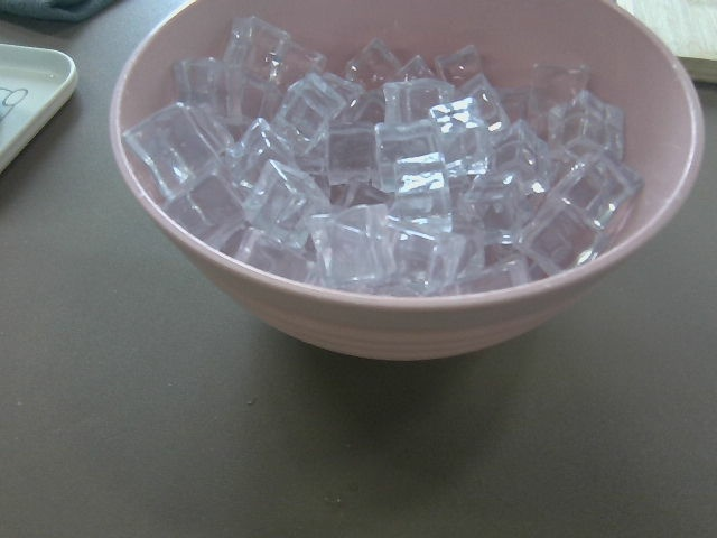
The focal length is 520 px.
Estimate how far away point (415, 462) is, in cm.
19.9
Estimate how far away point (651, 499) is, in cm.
19.1
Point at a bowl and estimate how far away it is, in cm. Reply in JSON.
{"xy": [639, 75], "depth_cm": 19.5}
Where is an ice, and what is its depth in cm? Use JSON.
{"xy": [409, 100], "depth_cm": 22.0}
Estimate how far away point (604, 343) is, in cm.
22.8
